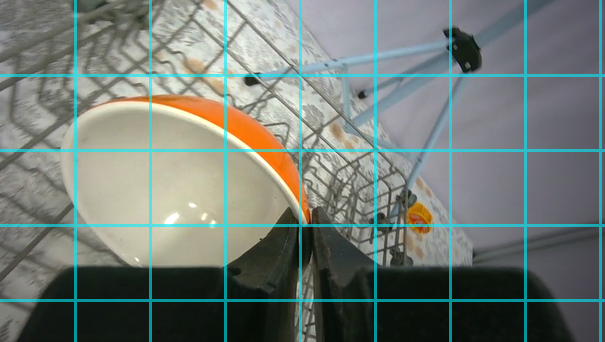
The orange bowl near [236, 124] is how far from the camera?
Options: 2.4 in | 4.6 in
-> 4.6 in
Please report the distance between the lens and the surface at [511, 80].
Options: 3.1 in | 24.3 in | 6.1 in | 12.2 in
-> 24.3 in
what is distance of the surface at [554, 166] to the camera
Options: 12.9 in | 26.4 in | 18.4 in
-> 26.4 in
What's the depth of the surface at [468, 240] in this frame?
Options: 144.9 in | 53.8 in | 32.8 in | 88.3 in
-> 32.8 in
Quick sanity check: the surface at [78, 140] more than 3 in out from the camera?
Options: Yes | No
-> Yes
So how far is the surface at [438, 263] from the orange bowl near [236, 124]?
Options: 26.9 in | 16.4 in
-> 26.9 in
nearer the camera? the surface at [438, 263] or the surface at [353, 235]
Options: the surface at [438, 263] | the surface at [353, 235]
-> the surface at [353, 235]
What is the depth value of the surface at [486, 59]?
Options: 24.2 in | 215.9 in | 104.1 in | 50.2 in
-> 24.2 in
